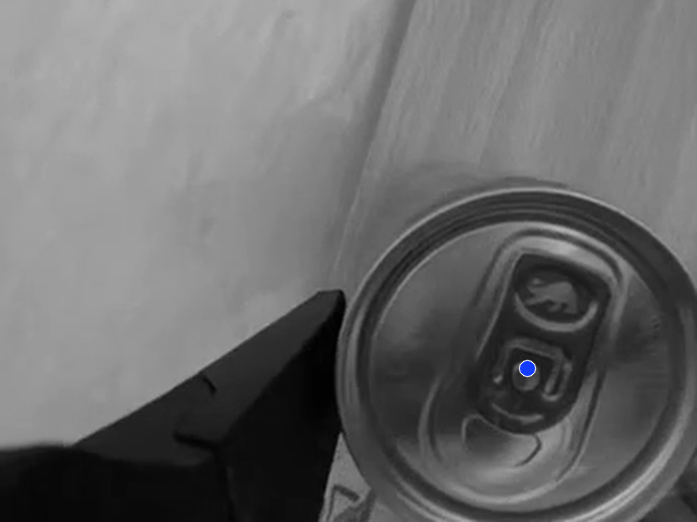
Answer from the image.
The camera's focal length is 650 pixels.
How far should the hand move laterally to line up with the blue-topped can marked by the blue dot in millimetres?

Right: 1 mm.

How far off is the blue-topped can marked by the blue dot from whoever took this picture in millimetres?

89 mm.

